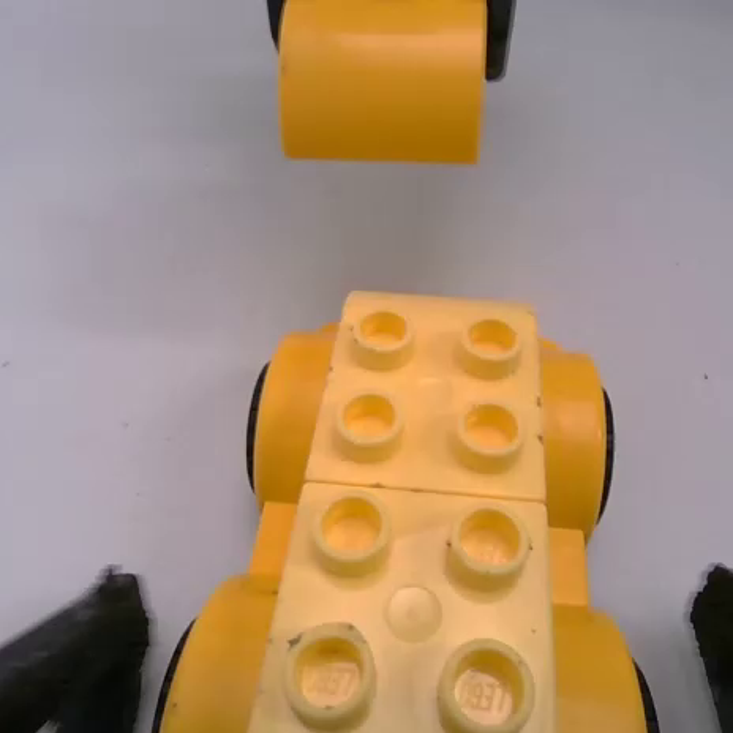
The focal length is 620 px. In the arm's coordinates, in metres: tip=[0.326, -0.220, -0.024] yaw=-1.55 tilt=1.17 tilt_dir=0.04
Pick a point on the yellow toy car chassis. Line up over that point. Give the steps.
Yellow toy car chassis: at (575, 680)
Spot straight below the gripper: (408, 609)
Error right in the picture: about 0.022 m
Error up in the picture: about -0.014 m
Picture right, in the arm's axes = (cos(yaw), sin(yaw)) = (cos(-1.55), sin(-1.55)) = (0.021, -1.000)
Picture up, in the arm's axes = (-sin(yaw), cos(yaw)) = (1.000, 0.021)
Move = error right * picture right + error up * picture up = 0.022 * (0.021, -1.000) + (-0.014) * (1.000, 0.021) = (-0.014, -0.022) m
Goal = tip + move = (0.326, -0.220) + (-0.014, -0.022) = (0.312, -0.242) m
Length of the move = sqrt((-0.014)^2 + (-0.022)^2) = 0.026 m
Already lined up (within 0.02 m)? 0.026 >= 0.02, so no
